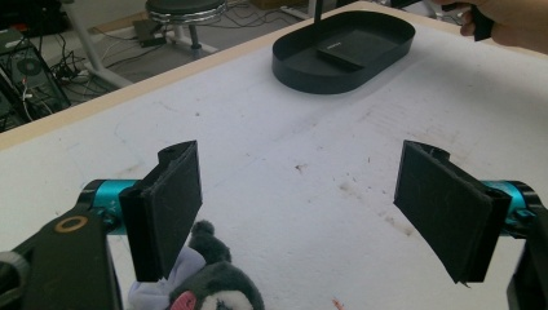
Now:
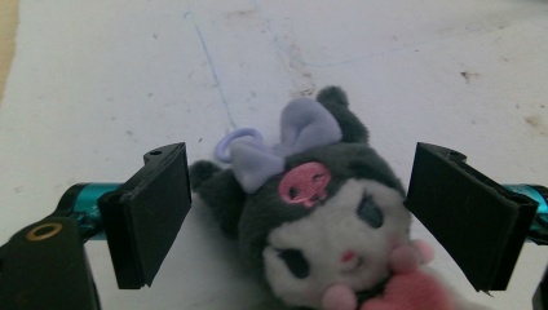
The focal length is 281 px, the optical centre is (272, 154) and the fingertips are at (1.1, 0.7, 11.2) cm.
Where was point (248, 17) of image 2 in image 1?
[135, 171]
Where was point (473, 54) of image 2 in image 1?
[300, 150]
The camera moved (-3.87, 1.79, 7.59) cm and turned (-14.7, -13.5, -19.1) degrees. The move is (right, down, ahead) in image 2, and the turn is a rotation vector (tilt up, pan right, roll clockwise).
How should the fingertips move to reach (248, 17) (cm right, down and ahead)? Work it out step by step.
Match in image 1: (135, 171)
Lens distortion: small
With the camera's turn undone = (135, 171) rotated by (14.7, 13.5, 19.1) degrees = (219, 67)
Disparity in y = 67 - 17 = 50 px
Pixels from centre = 67 - 154 = -87 px
Depth = (focal length × move down - pixels from centre × move ahead) / disparity = (281 × 1.79 - (-87) × 7.59) / 50 = (502.99 - (-660.33)) / 50 = 1163.32 / 50 = 23.3 cm
Right of the camera = (x - centre x) × depth / focal length = (248 - 272) × 23.3 / 281 = -2.0 cm
Down from the camera = (y - centre y) × depth / focal length = (17 - 154) × 23.3 / 281 = -11.4 cm
Offset = (right, down, depth) - fingertips = (-2.0, -11.4, 23.3) - (1.1, 0.7, 11.2) = (-3.1, -12.1, 12.1) cm
Is that point where the fingertips would close? no
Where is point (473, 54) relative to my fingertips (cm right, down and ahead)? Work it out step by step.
Match in image 1: (300, 150)
Lens distortion: small
With the camera's turn undone = (300, 150) rotated by (14.7, 13.5, 19.1) degrees = (383, 97)
Disparity in x = 383 - 473 = -90 px
Pixels from centre = 383 - 272 = 111 px
Depth = (focal length × move right - pixels from centre × move ahead) / disparity = (281 × (-3.87) - 111 × 7.59) / (-90) = (-1087.47 - 842.49) / (-90) = -1929.96 / (-90) = 21.4 cm
Right of the camera ≈ 15.5 cm
Down from the camera ≈ -7.7 cm
Offset = (right, down, depth) - fingertips = (15.5, -7.7, 21.4) - (1.1, 0.7, 11.2) = (14.4, -8.4, 10.2) cm
Is that point where the fingertips would close? no
